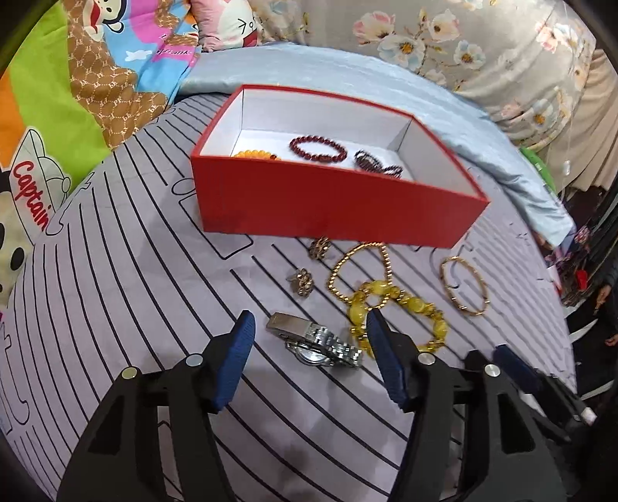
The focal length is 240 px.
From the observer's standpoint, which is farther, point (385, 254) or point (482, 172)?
point (482, 172)

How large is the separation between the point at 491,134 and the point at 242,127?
3.145 feet

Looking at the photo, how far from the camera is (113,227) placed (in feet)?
0.494

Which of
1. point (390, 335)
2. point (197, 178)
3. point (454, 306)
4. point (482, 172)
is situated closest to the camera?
point (390, 335)

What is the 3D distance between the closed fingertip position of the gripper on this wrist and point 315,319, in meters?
0.018

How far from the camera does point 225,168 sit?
125 millimetres

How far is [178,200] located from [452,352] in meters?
0.254

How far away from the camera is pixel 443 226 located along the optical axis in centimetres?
17.8

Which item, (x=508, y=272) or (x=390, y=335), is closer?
(x=390, y=335)

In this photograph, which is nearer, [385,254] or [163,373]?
[163,373]

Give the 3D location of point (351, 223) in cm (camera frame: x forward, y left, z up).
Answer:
(17.0, -3.0, 2.0)

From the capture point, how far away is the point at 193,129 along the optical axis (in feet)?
0.848

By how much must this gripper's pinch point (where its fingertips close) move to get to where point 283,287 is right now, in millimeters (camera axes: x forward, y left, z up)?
(24, 17, 11)

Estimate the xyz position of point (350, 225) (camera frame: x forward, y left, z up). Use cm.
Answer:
(17.2, -3.0, 1.8)

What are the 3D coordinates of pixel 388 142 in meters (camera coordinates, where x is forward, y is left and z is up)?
(0.299, -0.113, 0.154)

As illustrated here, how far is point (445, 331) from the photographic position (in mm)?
148

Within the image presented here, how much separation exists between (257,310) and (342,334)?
5.5 centimetres

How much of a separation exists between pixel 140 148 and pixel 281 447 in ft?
1.069

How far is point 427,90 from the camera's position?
74.1 cm

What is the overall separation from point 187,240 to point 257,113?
0.632ft

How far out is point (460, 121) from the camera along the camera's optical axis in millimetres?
542

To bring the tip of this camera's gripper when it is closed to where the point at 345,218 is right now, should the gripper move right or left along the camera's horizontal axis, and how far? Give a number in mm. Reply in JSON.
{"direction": "right", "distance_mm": 26}

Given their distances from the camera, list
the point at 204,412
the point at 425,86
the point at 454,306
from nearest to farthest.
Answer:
the point at 204,412, the point at 454,306, the point at 425,86

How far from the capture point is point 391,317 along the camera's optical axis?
6.11 inches

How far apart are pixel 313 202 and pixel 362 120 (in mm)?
197

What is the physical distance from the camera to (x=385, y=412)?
11.4 centimetres

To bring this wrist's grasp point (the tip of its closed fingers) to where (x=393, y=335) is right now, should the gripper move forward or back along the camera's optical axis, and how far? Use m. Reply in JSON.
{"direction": "back", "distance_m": 0.040}
